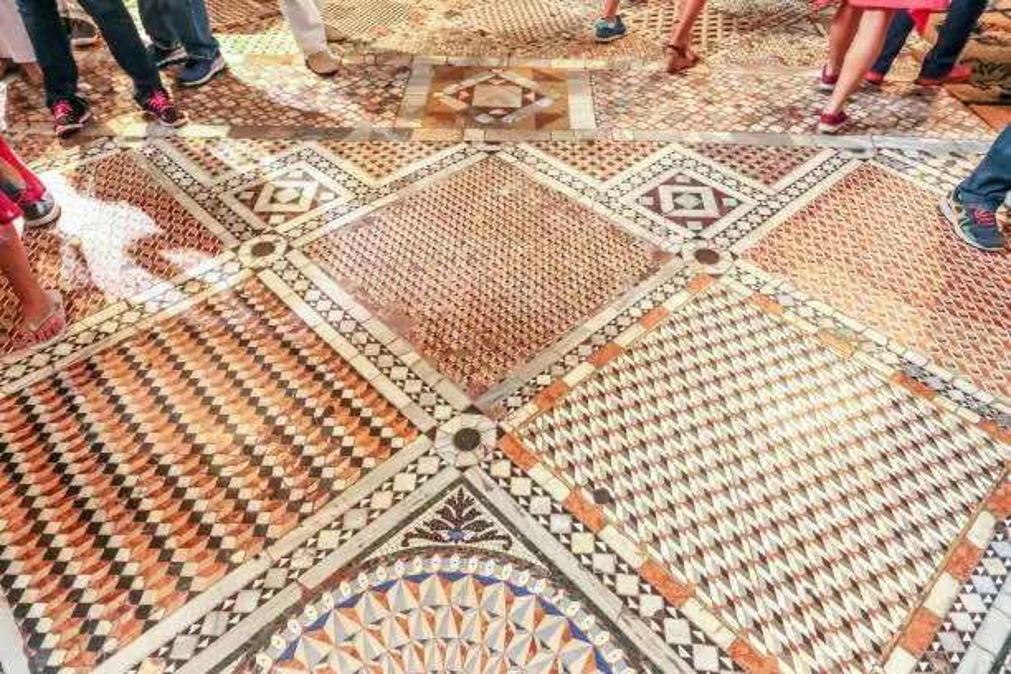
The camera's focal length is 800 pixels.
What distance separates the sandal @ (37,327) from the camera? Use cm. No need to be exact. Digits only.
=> 248
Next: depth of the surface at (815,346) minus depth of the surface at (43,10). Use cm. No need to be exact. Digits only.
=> -53
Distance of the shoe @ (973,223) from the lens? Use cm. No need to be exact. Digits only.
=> 288
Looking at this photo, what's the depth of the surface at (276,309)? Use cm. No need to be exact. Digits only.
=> 260
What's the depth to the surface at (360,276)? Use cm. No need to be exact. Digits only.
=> 272
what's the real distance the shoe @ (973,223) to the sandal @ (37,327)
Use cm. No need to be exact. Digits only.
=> 319
